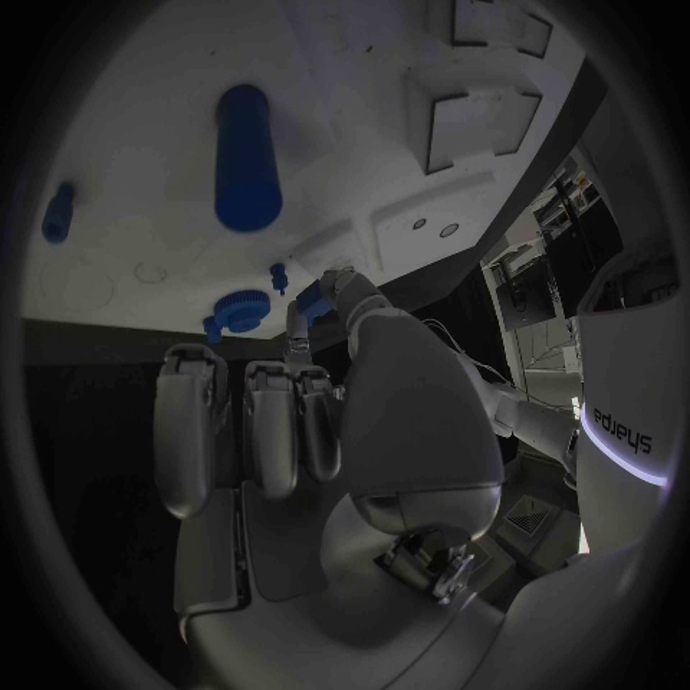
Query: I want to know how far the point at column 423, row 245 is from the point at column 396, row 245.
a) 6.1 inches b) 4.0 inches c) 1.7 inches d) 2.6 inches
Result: c
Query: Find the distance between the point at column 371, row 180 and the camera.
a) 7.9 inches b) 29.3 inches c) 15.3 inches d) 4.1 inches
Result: d
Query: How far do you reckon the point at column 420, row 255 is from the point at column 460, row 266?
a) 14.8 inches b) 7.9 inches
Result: b
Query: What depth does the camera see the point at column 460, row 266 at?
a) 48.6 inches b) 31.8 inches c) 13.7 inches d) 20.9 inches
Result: c
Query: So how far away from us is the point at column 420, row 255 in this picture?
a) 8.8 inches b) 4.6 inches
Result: a
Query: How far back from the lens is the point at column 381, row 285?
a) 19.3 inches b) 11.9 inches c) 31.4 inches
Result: b
